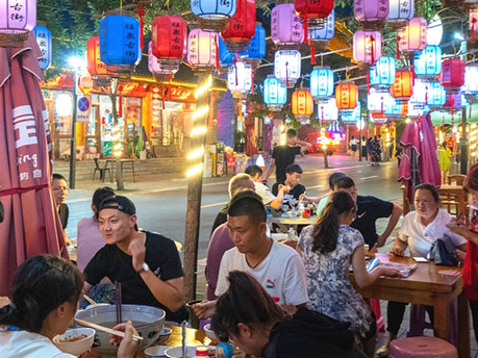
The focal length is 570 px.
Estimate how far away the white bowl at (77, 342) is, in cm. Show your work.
Endpoints: (54, 341), (94, 341)
Physical span ≈ 21.2 cm
Apparent span = 94 - 54 = 40 px
Distance from the camera = focal length × physical span / apparent span = 570 × 21.2 / 40 = 302.1 cm
